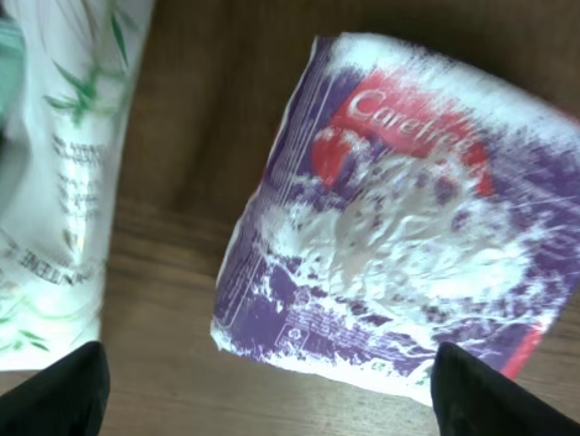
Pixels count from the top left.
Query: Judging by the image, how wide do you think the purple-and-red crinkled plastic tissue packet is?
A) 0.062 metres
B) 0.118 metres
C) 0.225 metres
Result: B) 0.118 metres
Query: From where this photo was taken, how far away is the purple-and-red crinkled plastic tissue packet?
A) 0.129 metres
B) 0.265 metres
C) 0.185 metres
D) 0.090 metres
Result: A) 0.129 metres
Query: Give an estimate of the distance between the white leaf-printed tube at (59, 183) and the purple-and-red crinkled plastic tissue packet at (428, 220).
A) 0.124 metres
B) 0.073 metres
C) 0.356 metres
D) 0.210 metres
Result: A) 0.124 metres
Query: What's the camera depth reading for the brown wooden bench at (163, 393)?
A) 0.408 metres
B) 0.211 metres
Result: B) 0.211 metres
